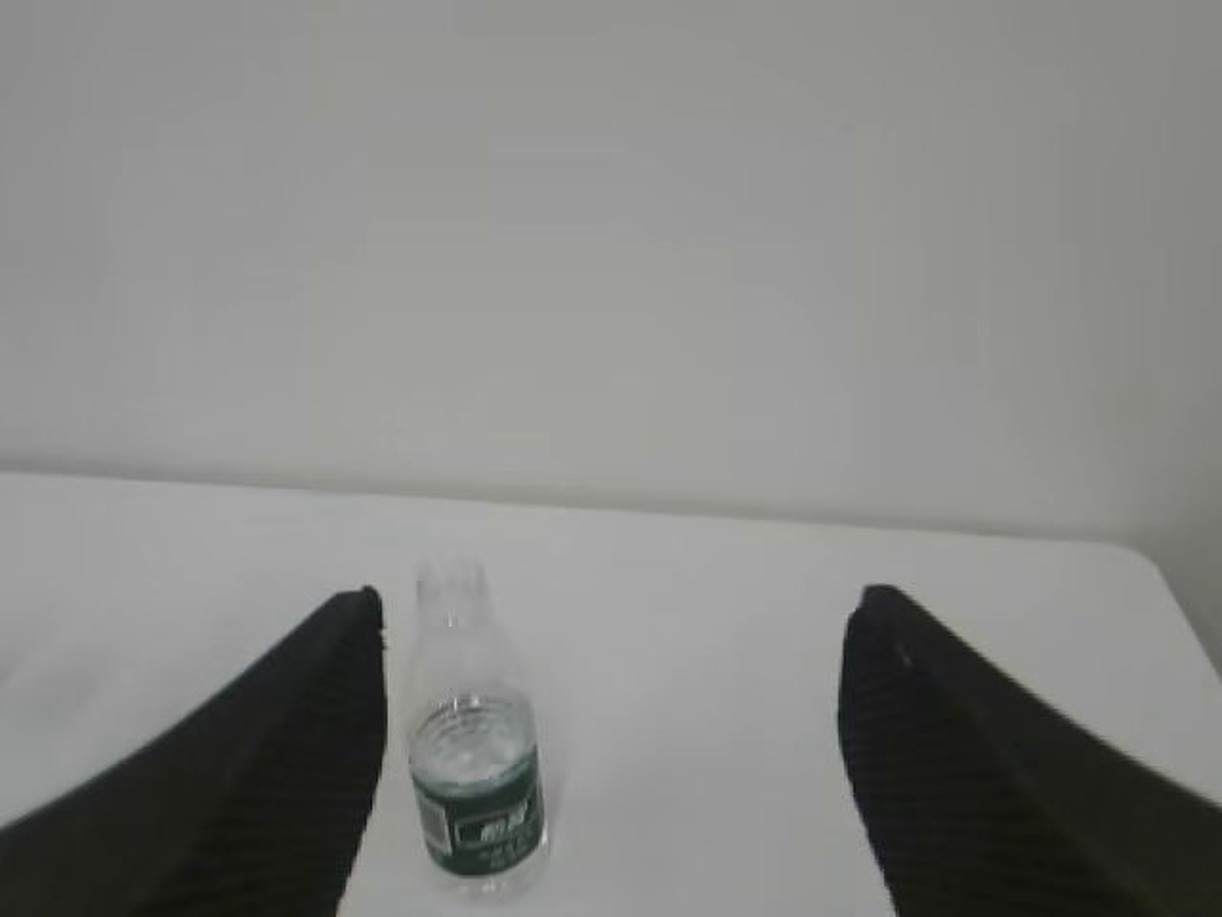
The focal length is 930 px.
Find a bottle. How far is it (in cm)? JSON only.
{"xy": [472, 746], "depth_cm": 40.8}
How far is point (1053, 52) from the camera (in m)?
0.523
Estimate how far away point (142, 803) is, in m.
0.074
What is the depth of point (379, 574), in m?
0.661
